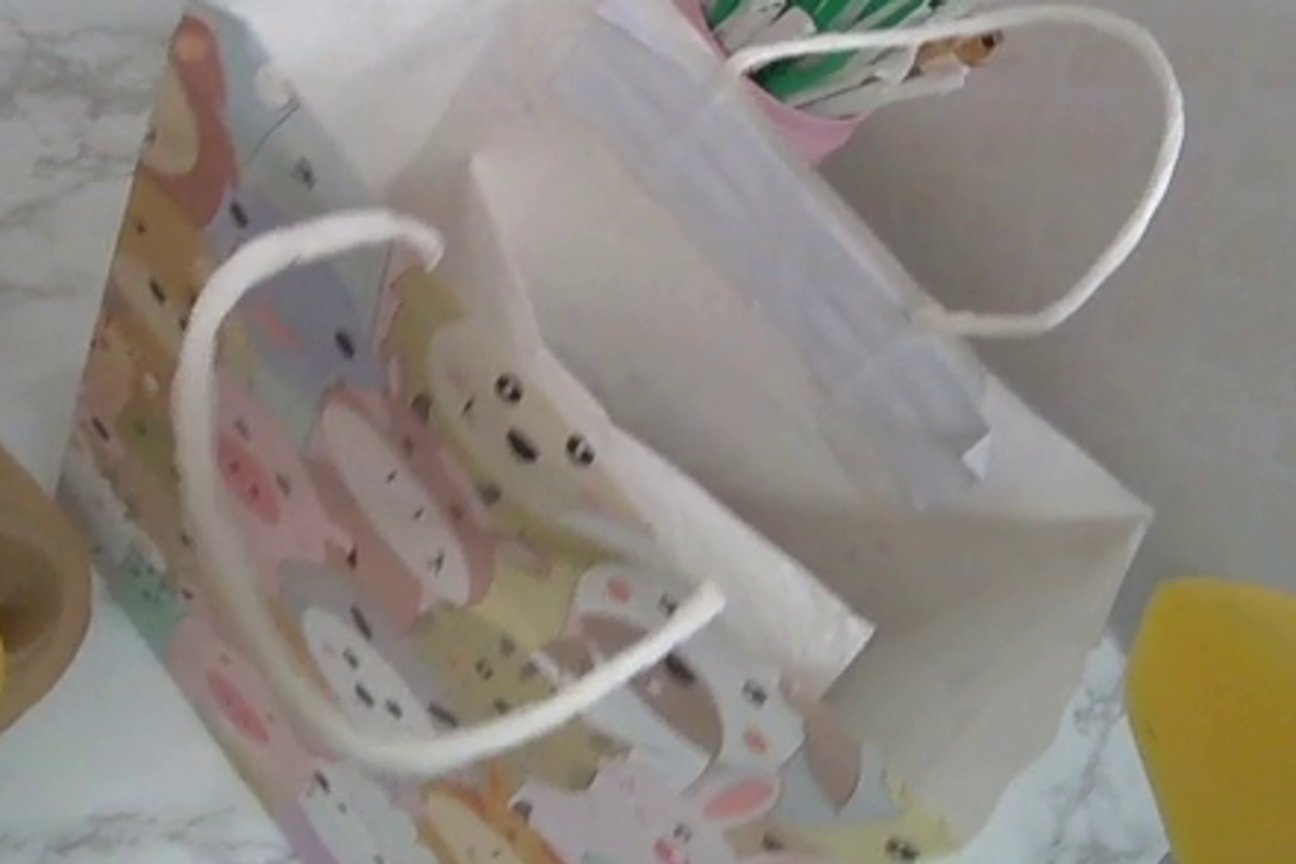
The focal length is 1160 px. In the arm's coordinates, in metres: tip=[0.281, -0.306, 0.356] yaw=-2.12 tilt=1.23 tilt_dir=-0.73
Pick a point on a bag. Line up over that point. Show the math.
Bag: at (462, 615)
Going straight down, the gripper lands: below the picture
Error right in the picture: about 0.046 m
Error up in the picture: about 0.059 m
Picture right, in the arm's axes = (cos(yaw), sin(yaw)) = (cos(-2.12), sin(-2.12)) = (-0.522, -0.853)
Picture up, in the arm's axes = (-sin(yaw), cos(yaw)) = (0.853, -0.522)
Move = error right * picture right + error up * picture up = 0.046 * (-0.522, -0.853) + 0.059 * (0.853, -0.522) = (0.026, -0.070) m
Goal = tip + move = (0.281, -0.306) + (0.026, -0.070) = (0.307, -0.376) m
Length of the move = sqrt(0.026^2 + (-0.070)^2) = 0.075 m
Lined up before the move (within 0.02 m)? 0.075 >= 0.02, so no
